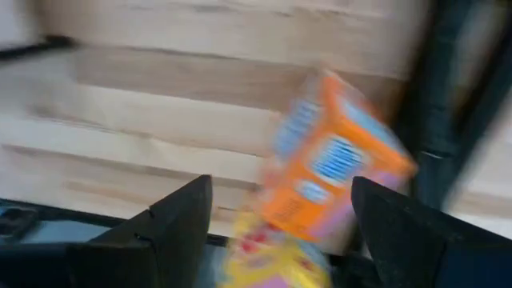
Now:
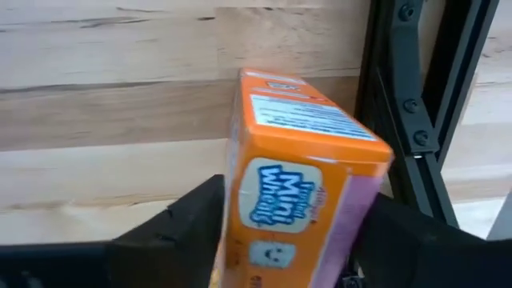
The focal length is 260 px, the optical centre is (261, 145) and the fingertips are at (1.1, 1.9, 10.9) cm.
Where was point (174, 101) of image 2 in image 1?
[246, 74]
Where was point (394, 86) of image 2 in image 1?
[429, 93]
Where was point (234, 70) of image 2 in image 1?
[299, 59]
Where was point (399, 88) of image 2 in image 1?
[434, 96]
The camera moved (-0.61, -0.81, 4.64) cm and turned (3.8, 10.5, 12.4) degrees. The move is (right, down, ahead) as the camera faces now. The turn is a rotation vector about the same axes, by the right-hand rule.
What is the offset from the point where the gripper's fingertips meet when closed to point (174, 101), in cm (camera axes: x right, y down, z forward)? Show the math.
Same point in image 1: (246, 74)
Lens distortion: small
With the camera's turn undone = (246, 74) rotated by (-3.8, -10.5, -12.4) degrees = (185, 100)
Shift in x = 185 - 174 = 11 px
Pixels from centre = 185 - 261 = -76 px
Depth = (focal length * move right - pixels from centre * move ahead) / shift = (260 * (-0.61) - (-76) * 4.64) / 11 = (-158.6 - (-352.64)) / 11 = 194.04 / 11 = 17.6 cm
Right of the camera = (x - centre x) * depth / focal length = (174 - 261) * 17.6 / 260 = -5.9 cm
Down from the camera = (y - centre y) * depth / focal length = (101 - 145) * 17.6 / 260 = -3.0 cm
From the fingertips = (right, down, depth) - fingertips = (-5.9, -3.0, 17.6) - (1.1, 1.9, 10.9) = (-7.0, -4.9, 6.7) cm
Between the fingers? no
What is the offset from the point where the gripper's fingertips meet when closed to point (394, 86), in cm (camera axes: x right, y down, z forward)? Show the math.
Same point in image 1: (429, 93)
Lens distortion: small
With the camera's turn undone = (429, 93) rotated by (-3.8, -10.5, -12.4) degrees = (355, 88)
Shift in x = 355 - 394 = -39 px
Pixels from centre = 355 - 261 = 94 px
Depth = (focal length * move right - pixels from centre * move ahead) / shift = (260 * (-0.61) - 94 * 4.64) / (-39) = (-158.6 - 436.16) / (-39) = -594.76 / (-39) = 15.3 cm
Right of the camera = (x - centre x) * depth / focal length = (394 - 261) * 15.3 / 260 = 7.8 cm
Down from the camera = (y - centre y) * depth / focal length = (86 - 145) * 15.3 / 260 = -3.5 cm
From the fingertips = (right, down, depth) - fingertips = (7.8, -3.5, 15.3) - (1.1, 1.9, 10.9) = (6.7, -5.4, 4.4) cm
Between the fingers? no
